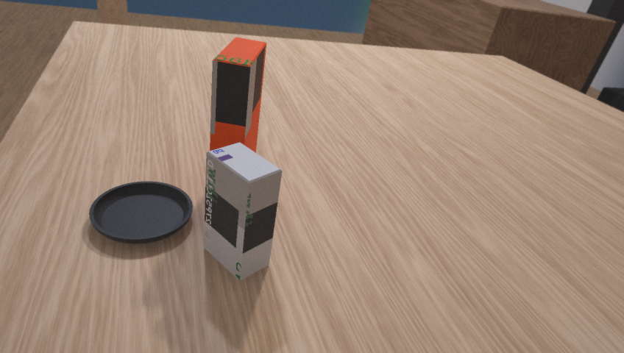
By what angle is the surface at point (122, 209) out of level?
0 deg

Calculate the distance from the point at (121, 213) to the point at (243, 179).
10.8 cm

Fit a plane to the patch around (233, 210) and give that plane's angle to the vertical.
0 deg

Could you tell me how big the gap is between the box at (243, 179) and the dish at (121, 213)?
1.7 cm

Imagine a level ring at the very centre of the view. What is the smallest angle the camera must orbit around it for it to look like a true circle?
59 deg

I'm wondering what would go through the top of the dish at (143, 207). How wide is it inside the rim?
5.5 cm

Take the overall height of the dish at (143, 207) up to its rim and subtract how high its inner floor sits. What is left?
0.7 cm

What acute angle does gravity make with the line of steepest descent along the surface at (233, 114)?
0 deg

